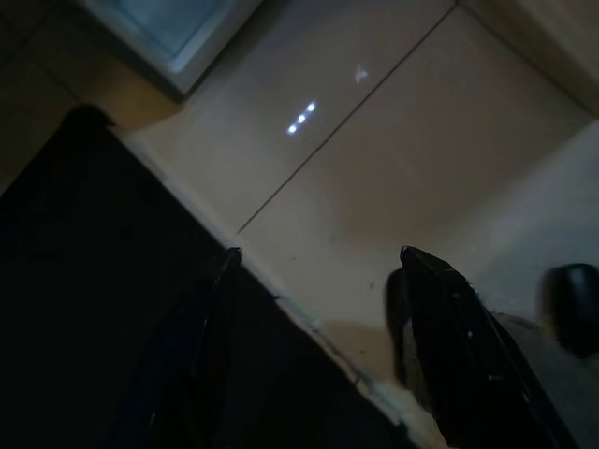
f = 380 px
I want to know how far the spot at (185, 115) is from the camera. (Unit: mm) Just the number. 701
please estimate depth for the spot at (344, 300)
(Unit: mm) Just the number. 665
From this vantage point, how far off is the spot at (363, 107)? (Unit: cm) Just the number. 67
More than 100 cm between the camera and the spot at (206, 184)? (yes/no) No.
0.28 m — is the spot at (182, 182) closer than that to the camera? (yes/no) No.
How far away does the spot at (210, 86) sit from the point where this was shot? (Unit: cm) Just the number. 70
